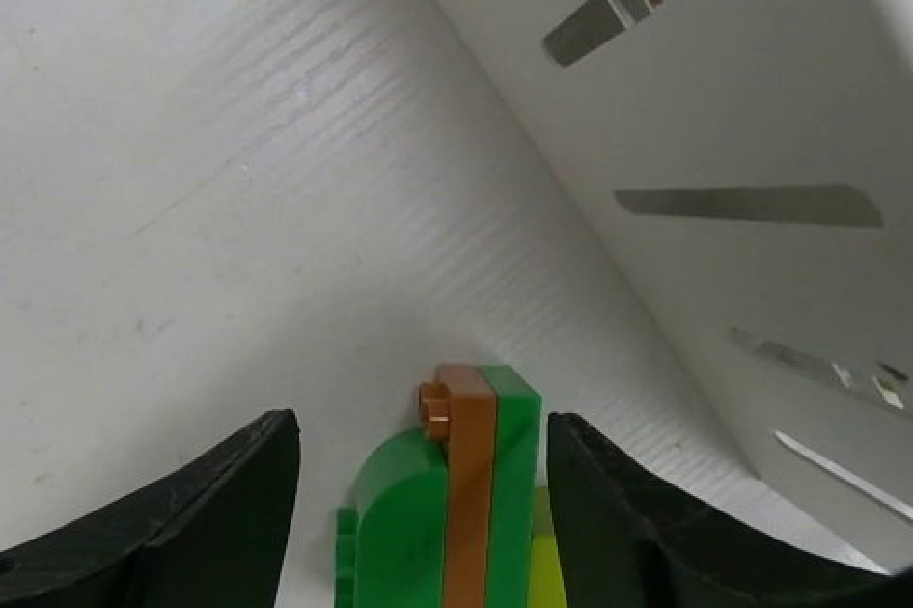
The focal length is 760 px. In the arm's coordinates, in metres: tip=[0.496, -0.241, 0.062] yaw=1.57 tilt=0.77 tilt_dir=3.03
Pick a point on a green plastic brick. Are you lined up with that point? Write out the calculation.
Green plastic brick: pixel (400, 483)
Going straight down, the gripper lands at: (409, 399)
Error right in the image ≈ -0.003 m
Error up in the image ≈ -0.015 m
Image right, in the arm's axes = (cos(yaw), sin(yaw)) = (cos(1.57), sin(1.57)) = (0.001, 1.000)
Image up, in the arm's axes = (-sin(yaw), cos(yaw)) = (-1.000, 0.001)
Move = error right × image right + error up × image up = -0.003 × (0.001, 1.000) + (-0.015) × (-1.000, 0.001) = (0.015, -0.003) m
Goal = tip + move = (0.496, -0.241) + (0.015, -0.003) = (0.511, -0.244) m
Length of the move = √(0.015² + (-0.003)²) = 0.015 m
Lined up (within 0.02 m)? 0.015 < 0.02, so yes
